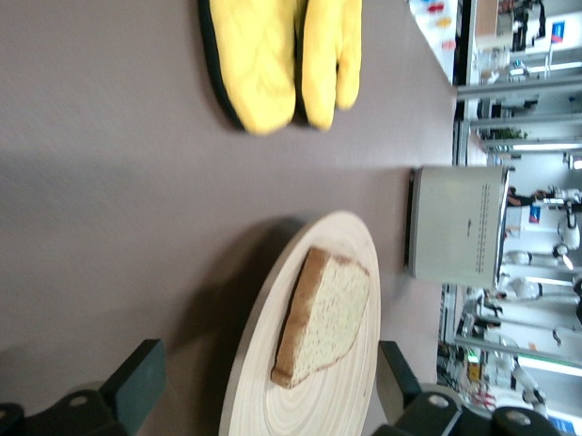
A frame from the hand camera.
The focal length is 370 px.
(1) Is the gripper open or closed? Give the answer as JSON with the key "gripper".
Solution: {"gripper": "open"}
(2) Give me the range from the camera to point [458, 233]. In mm, please.
Solution: That's 718 mm.
(3) How far does the camera sit from the plate at [309, 419] in mm?
Solution: The plate at [309, 419] sits about 353 mm away.
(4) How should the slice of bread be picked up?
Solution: Grip it lightly by the crust so the soft middle isn't squashed or torn.
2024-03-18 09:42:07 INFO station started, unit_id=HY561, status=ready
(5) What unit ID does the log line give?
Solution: HY561
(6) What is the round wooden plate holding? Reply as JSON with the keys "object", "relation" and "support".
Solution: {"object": "slice of bread", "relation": "on", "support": "round wooden plate"}
